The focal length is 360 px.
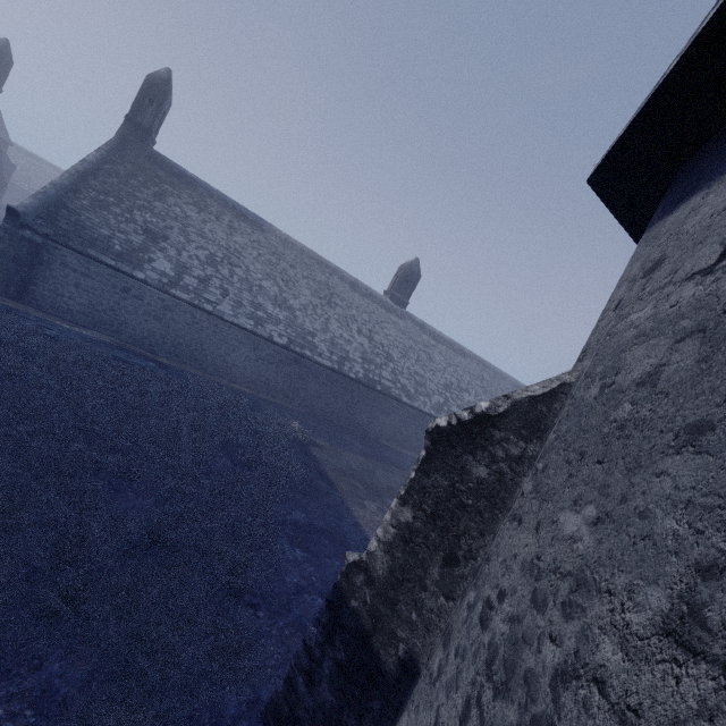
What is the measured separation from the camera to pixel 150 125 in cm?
1927

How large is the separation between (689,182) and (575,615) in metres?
3.49

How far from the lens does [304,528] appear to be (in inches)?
347

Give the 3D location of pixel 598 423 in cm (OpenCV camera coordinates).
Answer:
(158, 41, 243)

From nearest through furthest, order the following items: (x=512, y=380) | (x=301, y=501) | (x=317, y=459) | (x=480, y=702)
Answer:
(x=480, y=702)
(x=301, y=501)
(x=317, y=459)
(x=512, y=380)

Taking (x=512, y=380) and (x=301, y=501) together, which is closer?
(x=301, y=501)

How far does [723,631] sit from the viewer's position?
1.04 metres

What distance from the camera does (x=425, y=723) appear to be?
2672mm

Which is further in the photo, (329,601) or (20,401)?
(20,401)

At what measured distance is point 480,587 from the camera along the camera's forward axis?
299 cm

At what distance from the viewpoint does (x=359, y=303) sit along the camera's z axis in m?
25.8

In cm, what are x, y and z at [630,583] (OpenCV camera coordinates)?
(108, 89, 146)

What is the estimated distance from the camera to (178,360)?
17.3m

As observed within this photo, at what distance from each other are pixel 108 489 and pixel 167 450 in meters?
1.52

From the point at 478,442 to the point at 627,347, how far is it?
1.60 metres

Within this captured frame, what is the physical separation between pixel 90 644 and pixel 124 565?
936 millimetres

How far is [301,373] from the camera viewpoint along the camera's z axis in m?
20.0

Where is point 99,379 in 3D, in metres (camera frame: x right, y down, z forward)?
(-7.44, 0.46, 10.24)

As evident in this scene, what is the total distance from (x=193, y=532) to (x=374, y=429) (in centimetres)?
1694

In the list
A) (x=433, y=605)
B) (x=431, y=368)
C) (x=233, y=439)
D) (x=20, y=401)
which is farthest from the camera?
(x=431, y=368)

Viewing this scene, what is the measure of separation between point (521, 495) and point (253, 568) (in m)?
5.04

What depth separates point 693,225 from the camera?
2.55 m

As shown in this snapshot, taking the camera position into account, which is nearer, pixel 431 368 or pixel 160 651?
pixel 160 651
